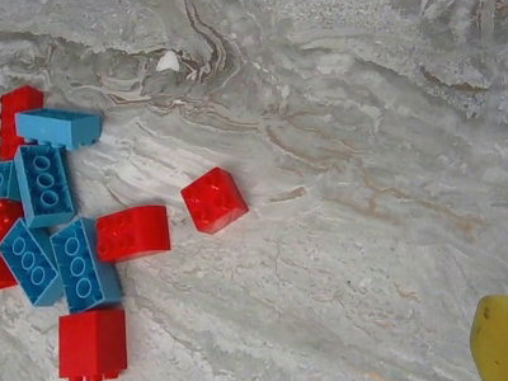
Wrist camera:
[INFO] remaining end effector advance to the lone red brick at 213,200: 19.9 cm.
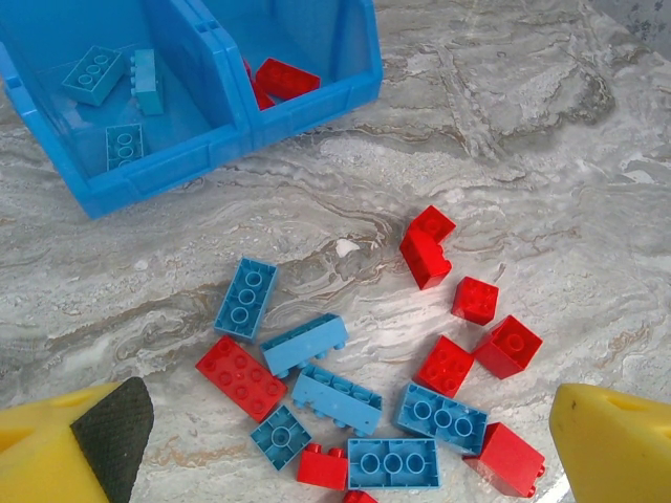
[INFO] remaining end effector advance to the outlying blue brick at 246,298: 21.7 cm.
